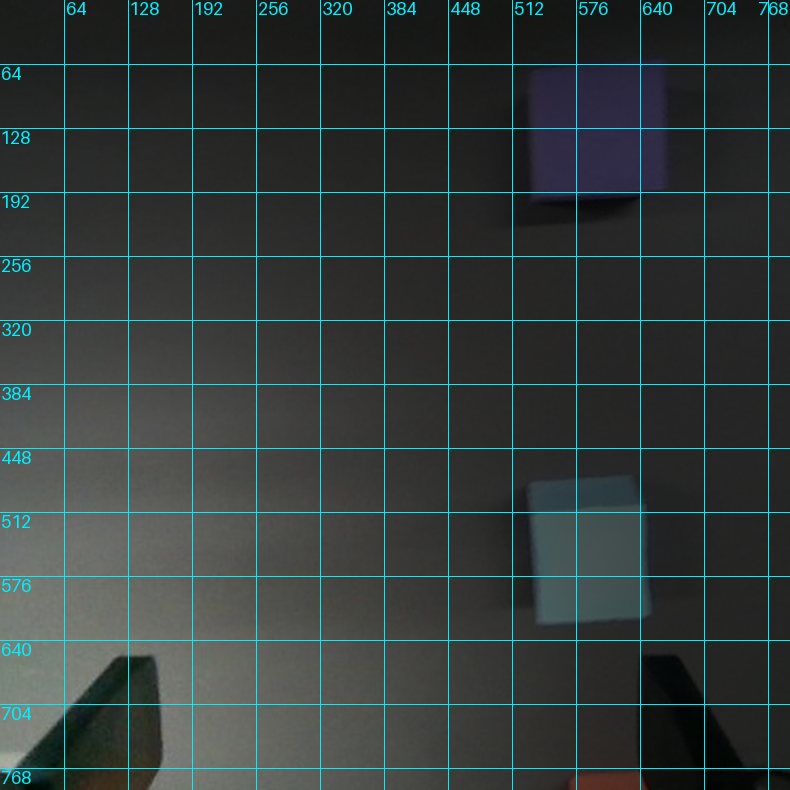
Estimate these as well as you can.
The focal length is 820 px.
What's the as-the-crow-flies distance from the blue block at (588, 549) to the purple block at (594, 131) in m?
0.208 metres.

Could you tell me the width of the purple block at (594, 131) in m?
0.067 metres.

